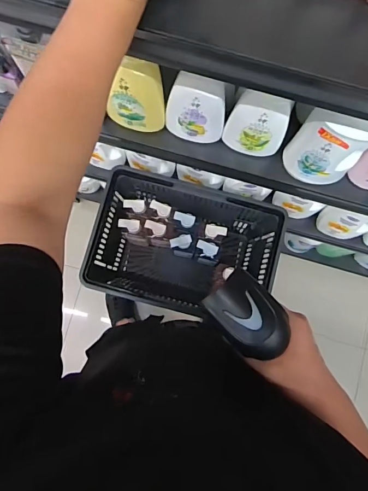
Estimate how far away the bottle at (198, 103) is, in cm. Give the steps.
Edge pixels: (194, 74), (194, 143)
Real span ≈ 12.1 cm
Span in pixels = 143 - 74 = 69 px
Focal length ≈ 380 px
Depth = focal length · real span / span in pixels = 380 · 12.1 / 69 = 66.6 cm
